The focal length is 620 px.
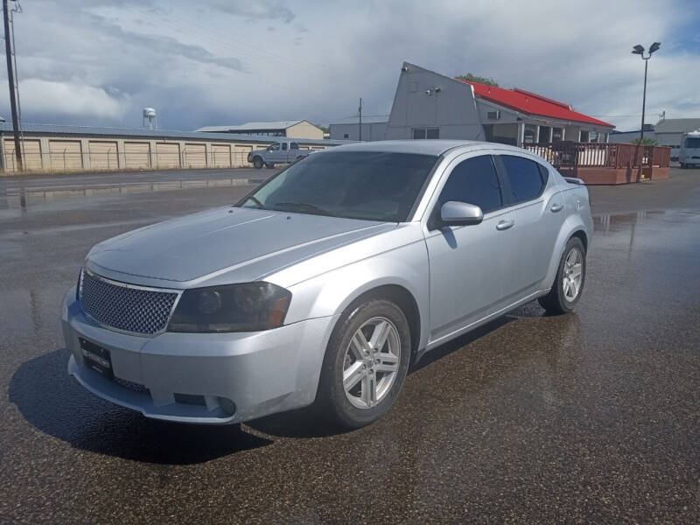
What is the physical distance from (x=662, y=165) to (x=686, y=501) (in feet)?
114

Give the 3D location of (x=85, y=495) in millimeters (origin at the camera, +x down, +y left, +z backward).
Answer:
(1084, 1231, -2896)

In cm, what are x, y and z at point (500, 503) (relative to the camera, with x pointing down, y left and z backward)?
(110, -68, -284)

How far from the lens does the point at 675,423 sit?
12.0 feet

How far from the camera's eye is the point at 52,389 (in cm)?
413

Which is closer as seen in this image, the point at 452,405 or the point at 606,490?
the point at 606,490

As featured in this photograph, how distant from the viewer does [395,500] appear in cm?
288

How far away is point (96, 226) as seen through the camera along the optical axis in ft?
40.5

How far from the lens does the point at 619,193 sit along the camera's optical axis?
22125mm

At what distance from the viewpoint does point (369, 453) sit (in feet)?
10.8

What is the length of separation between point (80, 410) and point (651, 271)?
23.4 feet

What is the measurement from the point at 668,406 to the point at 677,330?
1.88 meters

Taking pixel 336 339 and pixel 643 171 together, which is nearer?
pixel 336 339

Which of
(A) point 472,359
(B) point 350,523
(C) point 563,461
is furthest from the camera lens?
(A) point 472,359

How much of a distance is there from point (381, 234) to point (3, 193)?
69.4 ft

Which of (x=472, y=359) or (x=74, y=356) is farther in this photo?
(x=472, y=359)

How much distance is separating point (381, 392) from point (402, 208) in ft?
4.02

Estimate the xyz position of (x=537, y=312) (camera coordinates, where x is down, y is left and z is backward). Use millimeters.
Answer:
(493, -1840, -6105)

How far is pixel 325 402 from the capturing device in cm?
335

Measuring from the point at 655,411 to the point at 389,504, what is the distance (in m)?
1.97

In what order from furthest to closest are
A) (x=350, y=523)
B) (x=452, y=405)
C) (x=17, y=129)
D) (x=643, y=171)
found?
(x=17, y=129)
(x=643, y=171)
(x=452, y=405)
(x=350, y=523)

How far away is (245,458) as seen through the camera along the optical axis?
10.7 feet

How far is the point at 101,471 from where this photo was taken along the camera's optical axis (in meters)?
3.12
